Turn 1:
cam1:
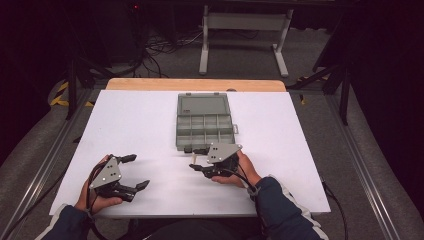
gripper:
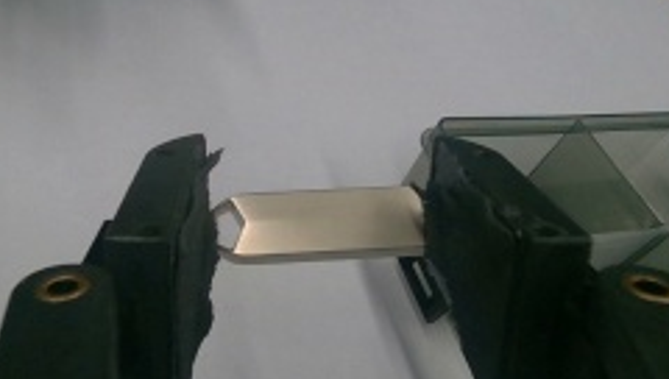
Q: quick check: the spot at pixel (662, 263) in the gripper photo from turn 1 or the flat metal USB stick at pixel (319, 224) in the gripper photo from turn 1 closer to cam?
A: The flat metal USB stick at pixel (319, 224) in the gripper photo from turn 1
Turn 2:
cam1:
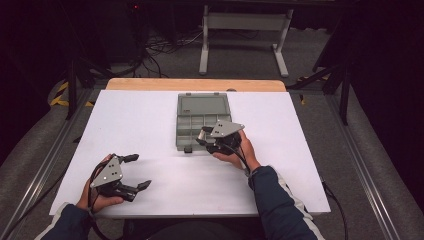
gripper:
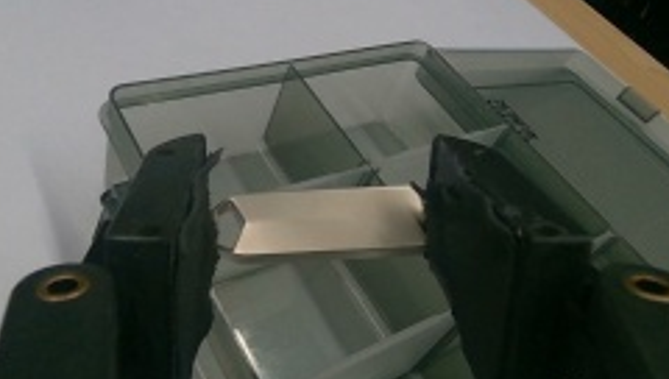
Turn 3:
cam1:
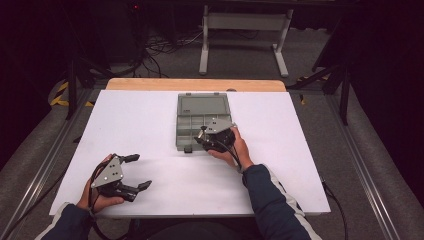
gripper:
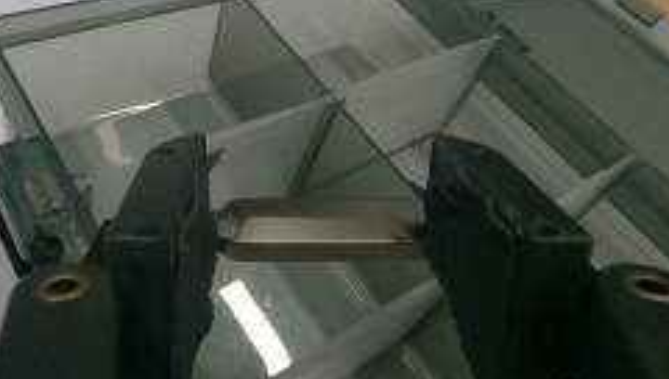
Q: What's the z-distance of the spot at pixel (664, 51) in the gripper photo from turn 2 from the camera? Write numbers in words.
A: One thousand eight hundred sixteen millimetres
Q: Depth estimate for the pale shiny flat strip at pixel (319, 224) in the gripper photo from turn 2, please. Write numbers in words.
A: Ninety-two millimetres
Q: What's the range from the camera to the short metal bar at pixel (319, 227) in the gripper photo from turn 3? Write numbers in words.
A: Ninety-two millimetres
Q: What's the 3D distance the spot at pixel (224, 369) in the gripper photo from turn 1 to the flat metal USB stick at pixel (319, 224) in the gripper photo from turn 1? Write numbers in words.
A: Ninety-five millimetres
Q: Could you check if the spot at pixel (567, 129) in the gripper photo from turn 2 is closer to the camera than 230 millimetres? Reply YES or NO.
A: NO
